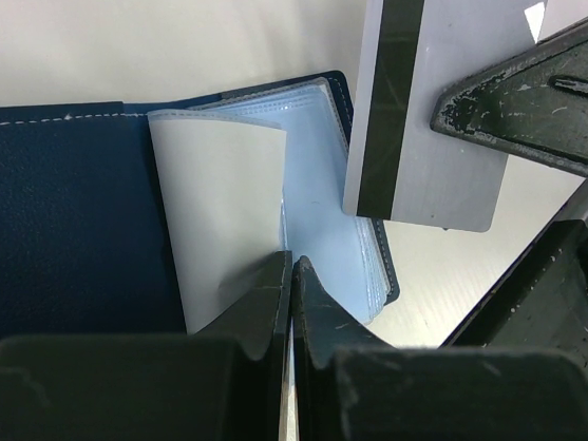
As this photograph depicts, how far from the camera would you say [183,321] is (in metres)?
0.14

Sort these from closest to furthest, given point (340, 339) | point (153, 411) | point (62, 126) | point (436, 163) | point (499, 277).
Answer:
point (153, 411), point (340, 339), point (62, 126), point (436, 163), point (499, 277)

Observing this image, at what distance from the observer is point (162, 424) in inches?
1.18

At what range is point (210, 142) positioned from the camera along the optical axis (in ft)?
0.38

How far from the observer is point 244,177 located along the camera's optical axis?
124 millimetres

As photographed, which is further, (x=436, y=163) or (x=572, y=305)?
(x=572, y=305)

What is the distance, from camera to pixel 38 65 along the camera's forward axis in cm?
11.7

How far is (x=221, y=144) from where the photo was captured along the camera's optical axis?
0.386 feet

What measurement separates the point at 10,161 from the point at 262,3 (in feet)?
0.34

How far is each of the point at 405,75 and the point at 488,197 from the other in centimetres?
5.1

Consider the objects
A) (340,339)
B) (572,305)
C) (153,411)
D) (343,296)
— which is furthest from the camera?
(572,305)

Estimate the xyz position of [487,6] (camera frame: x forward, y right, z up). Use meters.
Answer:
(0.125, 0.059, 0.065)

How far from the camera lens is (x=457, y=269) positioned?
0.22 meters

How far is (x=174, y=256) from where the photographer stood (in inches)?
5.06

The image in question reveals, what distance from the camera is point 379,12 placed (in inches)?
5.09

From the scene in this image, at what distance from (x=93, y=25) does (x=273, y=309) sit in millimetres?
104

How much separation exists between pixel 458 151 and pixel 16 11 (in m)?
0.14

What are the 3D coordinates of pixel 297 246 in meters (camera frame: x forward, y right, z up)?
(0.153, 0.001, -0.010)

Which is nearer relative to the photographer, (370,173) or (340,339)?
(340,339)

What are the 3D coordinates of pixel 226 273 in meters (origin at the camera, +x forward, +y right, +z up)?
(0.125, -0.021, -0.016)

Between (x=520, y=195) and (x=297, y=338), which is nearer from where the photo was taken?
(x=297, y=338)

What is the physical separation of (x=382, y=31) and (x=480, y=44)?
0.101ft

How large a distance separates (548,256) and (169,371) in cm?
29.4
